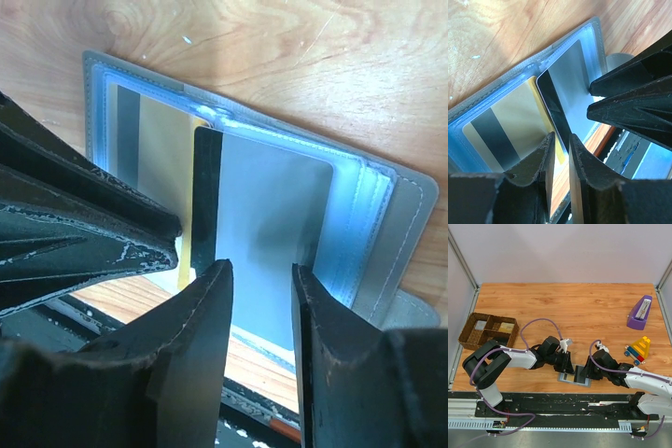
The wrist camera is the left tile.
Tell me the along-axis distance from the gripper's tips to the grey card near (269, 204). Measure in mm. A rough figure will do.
17 mm
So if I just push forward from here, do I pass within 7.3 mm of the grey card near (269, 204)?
nope
